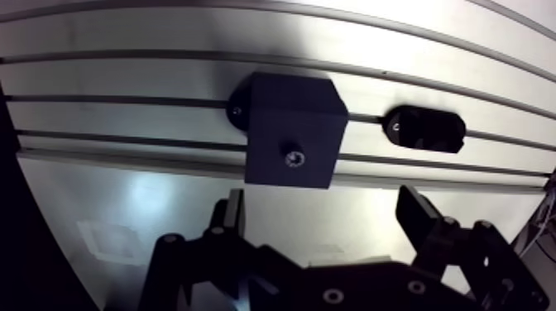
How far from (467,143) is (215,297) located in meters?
0.480

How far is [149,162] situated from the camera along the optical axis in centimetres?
34.2

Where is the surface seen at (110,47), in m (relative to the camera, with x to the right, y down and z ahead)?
(-0.148, -0.106, 0.262)

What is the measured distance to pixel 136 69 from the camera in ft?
0.912

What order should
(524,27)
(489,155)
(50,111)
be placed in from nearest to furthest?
1. (524,27)
2. (50,111)
3. (489,155)

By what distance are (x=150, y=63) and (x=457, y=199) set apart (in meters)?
0.404

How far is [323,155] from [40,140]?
1.119 feet

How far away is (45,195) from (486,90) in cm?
57.5

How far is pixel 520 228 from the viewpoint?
41.3cm

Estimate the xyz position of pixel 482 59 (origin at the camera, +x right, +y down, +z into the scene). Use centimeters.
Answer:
(22.6, -10.4, 26.3)

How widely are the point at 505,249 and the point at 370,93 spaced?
0.721ft

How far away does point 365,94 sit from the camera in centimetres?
29.5

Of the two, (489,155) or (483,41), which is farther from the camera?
(489,155)

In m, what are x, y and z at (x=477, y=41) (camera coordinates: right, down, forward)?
(0.213, -0.118, 0.252)

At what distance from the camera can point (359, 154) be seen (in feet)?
1.111

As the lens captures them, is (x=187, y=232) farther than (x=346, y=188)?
Yes

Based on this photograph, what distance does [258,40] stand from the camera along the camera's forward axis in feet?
0.864

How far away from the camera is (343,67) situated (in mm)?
285

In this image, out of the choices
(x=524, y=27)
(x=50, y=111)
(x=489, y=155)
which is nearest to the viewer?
(x=524, y=27)

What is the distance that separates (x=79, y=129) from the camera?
31.8 cm

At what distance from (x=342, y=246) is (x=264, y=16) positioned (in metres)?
0.315

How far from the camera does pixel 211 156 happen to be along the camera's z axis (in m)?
0.342

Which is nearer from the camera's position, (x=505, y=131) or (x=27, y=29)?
(x=27, y=29)
